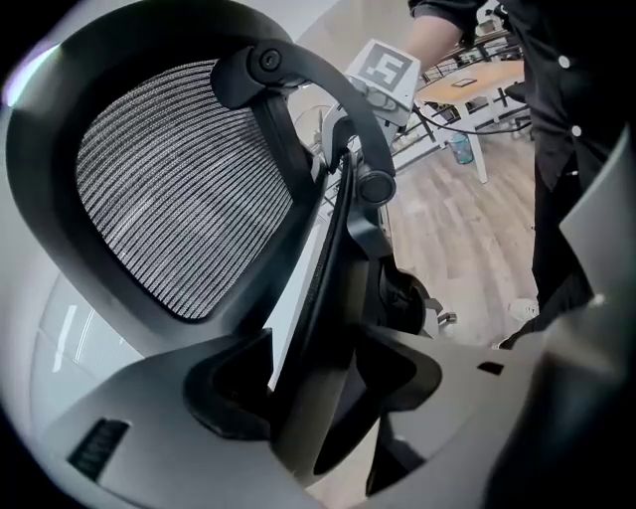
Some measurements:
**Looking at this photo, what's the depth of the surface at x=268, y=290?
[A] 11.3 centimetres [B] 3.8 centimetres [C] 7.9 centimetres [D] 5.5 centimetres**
A

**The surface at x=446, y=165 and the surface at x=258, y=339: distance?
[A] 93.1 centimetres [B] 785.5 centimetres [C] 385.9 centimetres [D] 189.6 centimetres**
D

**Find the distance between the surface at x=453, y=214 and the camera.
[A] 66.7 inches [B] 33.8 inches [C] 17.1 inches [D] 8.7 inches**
B

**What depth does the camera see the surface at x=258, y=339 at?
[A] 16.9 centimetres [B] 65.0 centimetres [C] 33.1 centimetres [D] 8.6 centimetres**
D

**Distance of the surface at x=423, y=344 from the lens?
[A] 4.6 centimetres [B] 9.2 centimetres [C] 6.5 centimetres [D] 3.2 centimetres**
C

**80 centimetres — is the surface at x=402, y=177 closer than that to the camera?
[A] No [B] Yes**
A

